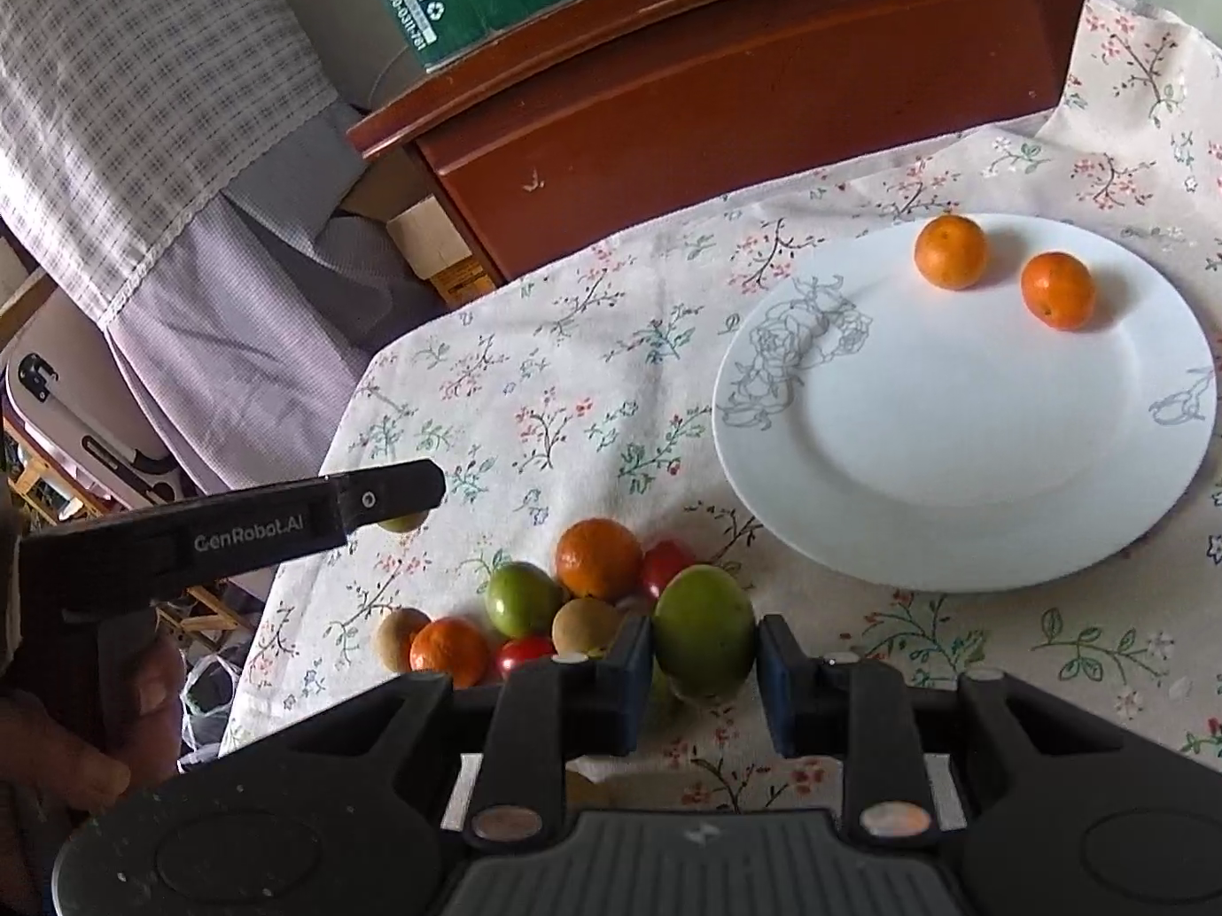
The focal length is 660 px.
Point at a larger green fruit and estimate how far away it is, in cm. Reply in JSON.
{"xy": [706, 640], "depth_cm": 14.2}
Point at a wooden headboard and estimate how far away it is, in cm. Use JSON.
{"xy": [839, 32], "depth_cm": 30.0}
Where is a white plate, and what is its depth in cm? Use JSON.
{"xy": [918, 436], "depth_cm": 23.8}
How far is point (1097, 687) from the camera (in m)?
0.159
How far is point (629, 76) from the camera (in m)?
0.328
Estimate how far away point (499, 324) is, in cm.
42.3
